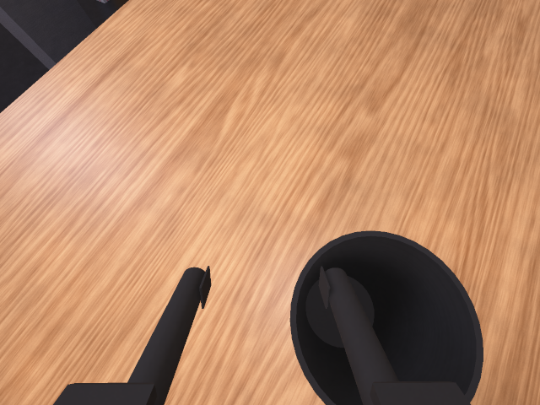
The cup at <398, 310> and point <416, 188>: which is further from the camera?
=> point <416, 188>
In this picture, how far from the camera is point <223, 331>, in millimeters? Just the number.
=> 203
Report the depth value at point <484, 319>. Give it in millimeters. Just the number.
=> 198
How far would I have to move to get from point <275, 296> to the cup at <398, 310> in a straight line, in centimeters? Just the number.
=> 9.5
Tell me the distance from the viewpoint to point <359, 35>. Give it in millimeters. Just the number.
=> 319
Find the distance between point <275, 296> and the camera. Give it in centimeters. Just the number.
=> 21.1
